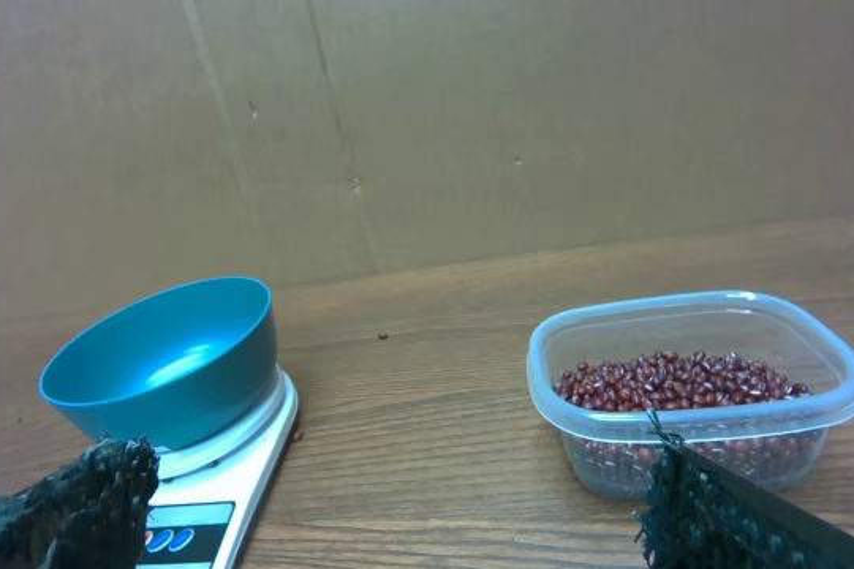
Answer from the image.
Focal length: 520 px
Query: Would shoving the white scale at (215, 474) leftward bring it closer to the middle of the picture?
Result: no
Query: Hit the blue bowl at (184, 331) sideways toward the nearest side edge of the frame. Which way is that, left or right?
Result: left
